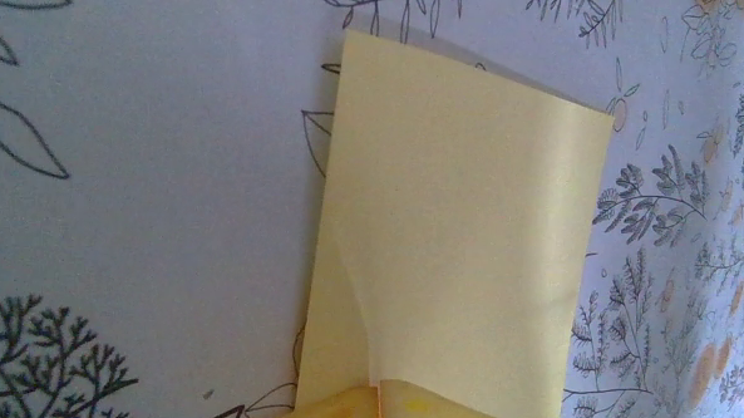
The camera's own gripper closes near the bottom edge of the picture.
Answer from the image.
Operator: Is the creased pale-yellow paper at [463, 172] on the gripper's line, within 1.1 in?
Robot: no
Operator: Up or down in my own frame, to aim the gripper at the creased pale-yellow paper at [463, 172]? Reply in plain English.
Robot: It's up in the gripper's frame.
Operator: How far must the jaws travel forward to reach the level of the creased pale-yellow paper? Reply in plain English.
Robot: Something like 0.9 in.
